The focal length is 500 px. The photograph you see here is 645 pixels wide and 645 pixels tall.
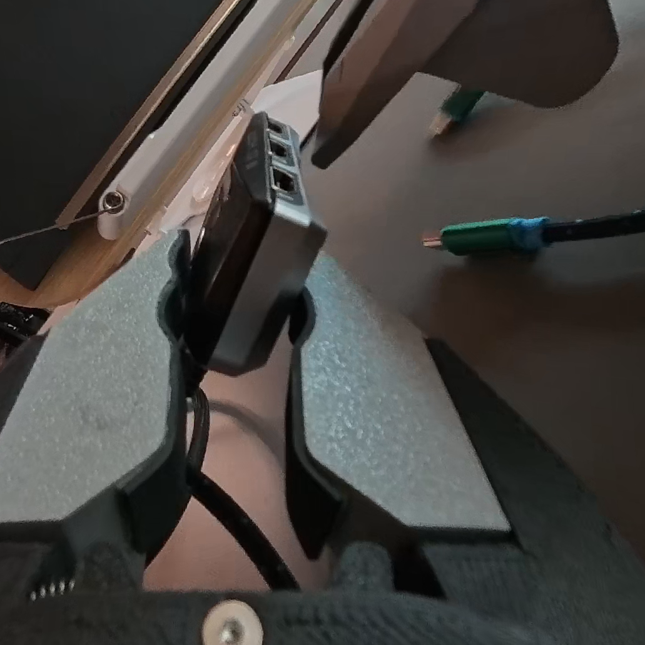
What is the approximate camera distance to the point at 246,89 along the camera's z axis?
11.10 inches

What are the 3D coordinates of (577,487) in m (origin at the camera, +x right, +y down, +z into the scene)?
(0.033, 0.021, 0.077)

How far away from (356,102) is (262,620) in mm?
124

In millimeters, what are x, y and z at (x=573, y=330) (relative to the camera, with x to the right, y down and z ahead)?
(72, 1, 166)

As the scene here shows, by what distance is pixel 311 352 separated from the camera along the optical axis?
9.2cm

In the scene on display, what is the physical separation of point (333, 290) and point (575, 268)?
0.103 metres

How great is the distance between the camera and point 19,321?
8.116 feet

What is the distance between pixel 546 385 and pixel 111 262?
0.694 feet

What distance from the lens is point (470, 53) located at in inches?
5.16

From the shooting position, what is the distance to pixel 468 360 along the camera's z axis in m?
0.181

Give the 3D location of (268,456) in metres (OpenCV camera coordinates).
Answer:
(-0.025, 0.055, 0.215)

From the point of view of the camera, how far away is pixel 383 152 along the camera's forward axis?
11.14 inches

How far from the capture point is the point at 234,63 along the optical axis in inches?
10.19

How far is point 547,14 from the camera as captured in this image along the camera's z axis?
12.6cm

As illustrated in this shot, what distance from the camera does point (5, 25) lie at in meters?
0.244
